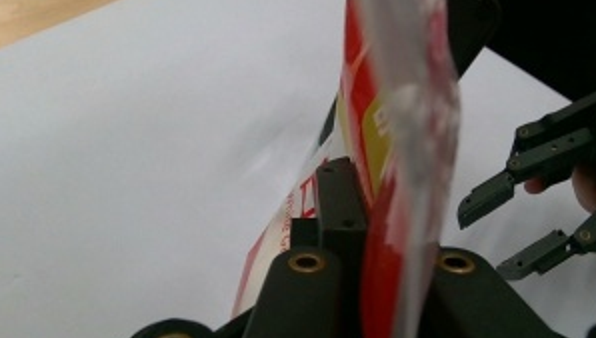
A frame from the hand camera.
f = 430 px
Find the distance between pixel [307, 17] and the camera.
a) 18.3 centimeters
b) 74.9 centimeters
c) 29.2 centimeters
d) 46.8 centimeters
d
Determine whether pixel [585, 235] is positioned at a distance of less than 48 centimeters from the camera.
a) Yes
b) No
a
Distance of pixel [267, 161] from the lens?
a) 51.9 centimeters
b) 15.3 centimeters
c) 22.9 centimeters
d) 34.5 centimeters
d
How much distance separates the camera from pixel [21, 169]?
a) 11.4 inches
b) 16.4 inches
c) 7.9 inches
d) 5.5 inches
a
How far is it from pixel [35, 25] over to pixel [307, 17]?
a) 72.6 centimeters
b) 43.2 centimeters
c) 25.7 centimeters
c
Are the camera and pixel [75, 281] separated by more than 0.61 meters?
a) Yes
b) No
b
